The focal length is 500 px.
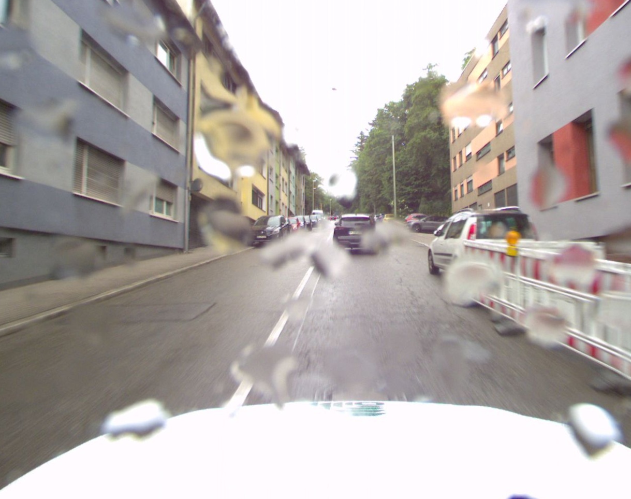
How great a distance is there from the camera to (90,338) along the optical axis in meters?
6.81

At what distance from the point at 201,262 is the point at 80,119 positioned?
6024mm

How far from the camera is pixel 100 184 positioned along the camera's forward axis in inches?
567

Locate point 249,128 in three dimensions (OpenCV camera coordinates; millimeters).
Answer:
(-4554, -8414, 34812)

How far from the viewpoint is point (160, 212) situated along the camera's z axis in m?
19.1

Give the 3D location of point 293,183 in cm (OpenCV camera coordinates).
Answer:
(-279, -901, 6832)

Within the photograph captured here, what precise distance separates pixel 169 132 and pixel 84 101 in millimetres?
7082

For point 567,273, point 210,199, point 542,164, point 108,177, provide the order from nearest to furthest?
point 567,273
point 542,164
point 108,177
point 210,199

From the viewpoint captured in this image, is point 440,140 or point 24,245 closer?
point 24,245

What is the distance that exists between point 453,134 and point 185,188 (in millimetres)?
31873

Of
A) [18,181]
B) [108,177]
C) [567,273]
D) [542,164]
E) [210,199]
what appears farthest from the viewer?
[210,199]

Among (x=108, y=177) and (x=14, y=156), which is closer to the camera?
(x=14, y=156)

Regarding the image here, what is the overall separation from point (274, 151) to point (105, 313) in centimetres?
4081

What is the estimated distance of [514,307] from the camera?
6.59 metres

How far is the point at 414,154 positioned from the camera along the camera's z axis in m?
53.4

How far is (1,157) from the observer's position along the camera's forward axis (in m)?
10.7

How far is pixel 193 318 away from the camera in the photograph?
773cm

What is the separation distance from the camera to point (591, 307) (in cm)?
490

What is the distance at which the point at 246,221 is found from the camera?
34.7 metres

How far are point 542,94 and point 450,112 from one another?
35.6m

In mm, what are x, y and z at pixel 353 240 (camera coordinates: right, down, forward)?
(1476, -381, 19066)

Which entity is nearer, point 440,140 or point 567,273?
point 567,273

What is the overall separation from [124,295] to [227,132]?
67.2 feet
